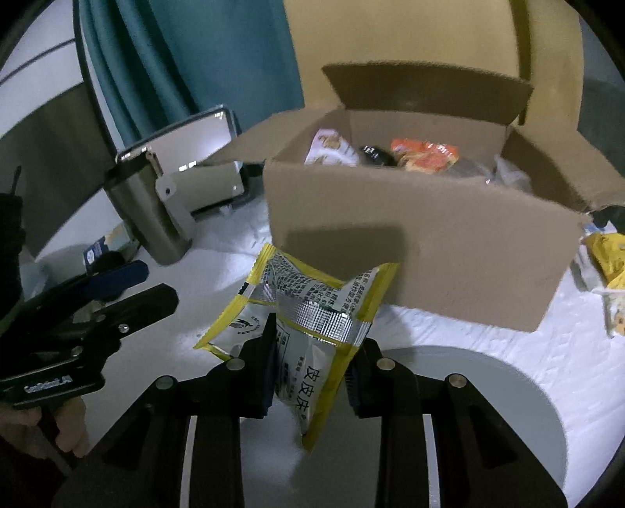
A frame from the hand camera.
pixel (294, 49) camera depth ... 25 centimetres
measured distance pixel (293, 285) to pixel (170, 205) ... 25 centimetres
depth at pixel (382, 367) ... 7 centimetres
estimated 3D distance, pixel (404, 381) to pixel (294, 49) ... 39 centimetres
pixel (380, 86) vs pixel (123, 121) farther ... pixel (123, 121)
